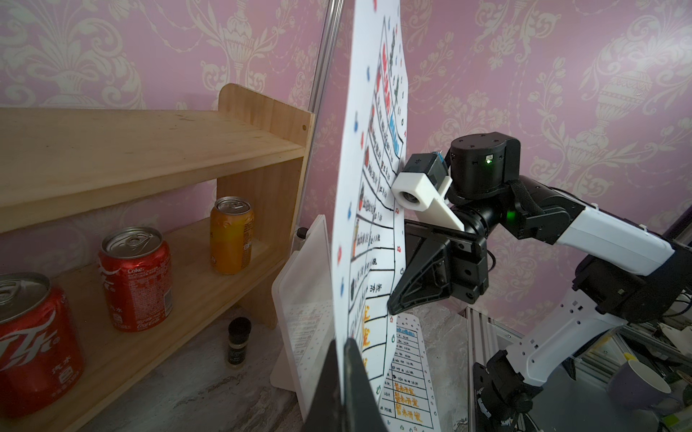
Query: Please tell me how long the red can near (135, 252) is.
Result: 119mm
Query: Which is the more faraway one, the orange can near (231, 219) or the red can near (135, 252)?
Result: The orange can
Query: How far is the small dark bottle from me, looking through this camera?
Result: 468mm
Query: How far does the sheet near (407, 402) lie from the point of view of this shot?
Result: 532mm
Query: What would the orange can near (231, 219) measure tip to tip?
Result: 122mm
